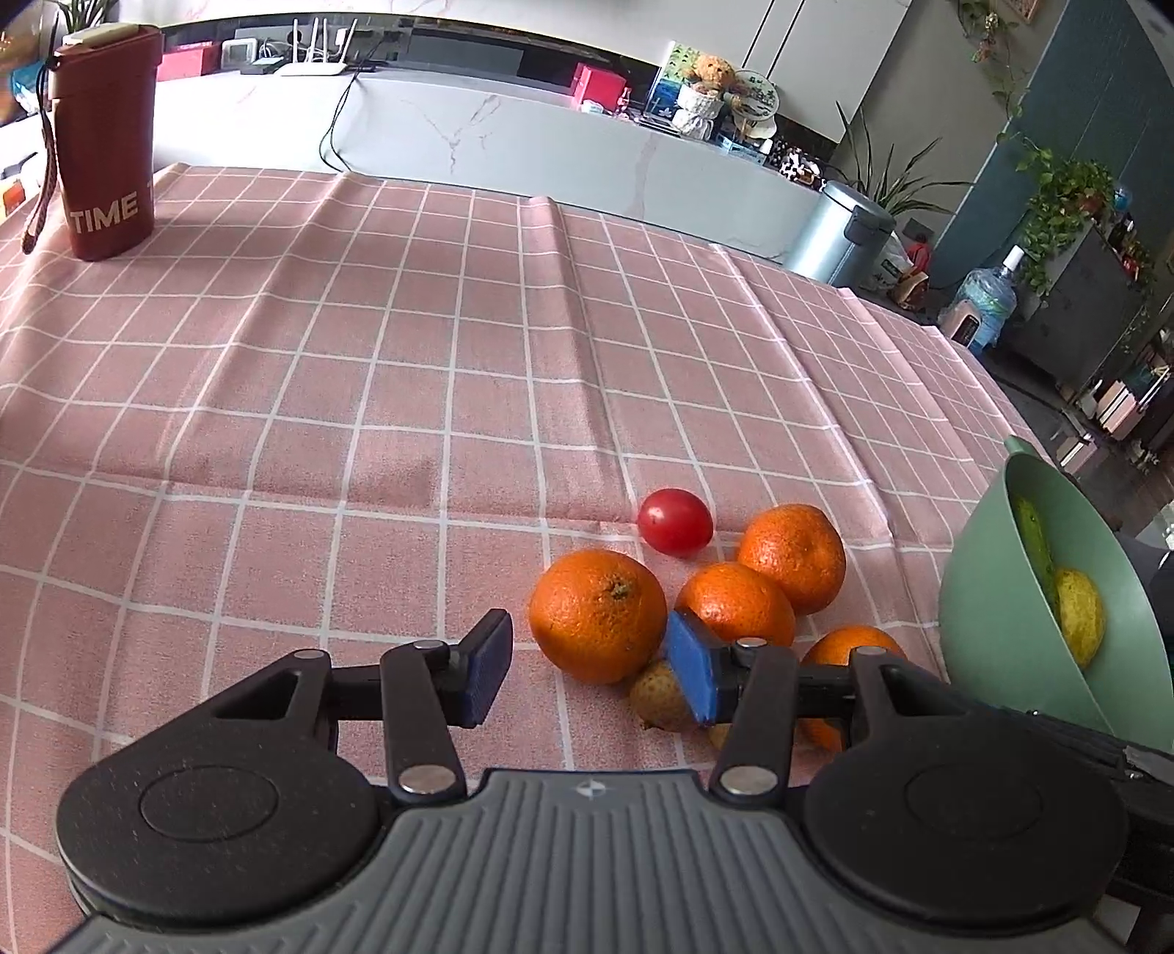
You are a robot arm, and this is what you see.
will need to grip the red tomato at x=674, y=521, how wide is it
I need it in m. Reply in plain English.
From the image, the width of the red tomato at x=674, y=521 is estimated at 0.029 metres.
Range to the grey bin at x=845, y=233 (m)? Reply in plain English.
Seen from the camera, the grey bin at x=845, y=233 lies at a depth of 1.307 metres.
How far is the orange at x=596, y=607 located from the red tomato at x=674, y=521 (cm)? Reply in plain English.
From the orange at x=596, y=607 to the red tomato at x=674, y=521 it is 6.2 centimetres.
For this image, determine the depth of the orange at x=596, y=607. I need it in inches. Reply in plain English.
The orange at x=596, y=607 has a depth from the camera of 6.1 inches.
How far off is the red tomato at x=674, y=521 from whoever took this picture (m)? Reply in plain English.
From the viewpoint of this photo, the red tomato at x=674, y=521 is 0.206 metres away.
